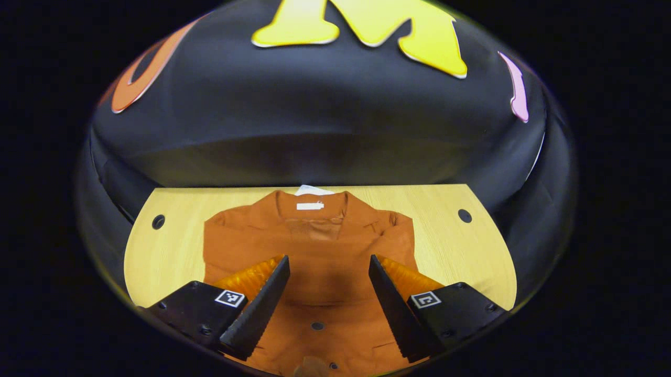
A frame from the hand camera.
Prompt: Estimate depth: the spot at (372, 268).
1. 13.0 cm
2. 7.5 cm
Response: 1

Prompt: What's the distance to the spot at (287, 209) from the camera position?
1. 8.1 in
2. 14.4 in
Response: 2

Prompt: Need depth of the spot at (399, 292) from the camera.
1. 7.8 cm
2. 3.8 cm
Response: 1

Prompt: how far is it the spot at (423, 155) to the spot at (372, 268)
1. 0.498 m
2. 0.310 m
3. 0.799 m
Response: 2

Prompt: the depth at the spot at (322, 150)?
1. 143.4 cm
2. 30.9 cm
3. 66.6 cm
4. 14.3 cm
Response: 2

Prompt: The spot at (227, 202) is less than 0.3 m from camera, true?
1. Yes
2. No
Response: 2

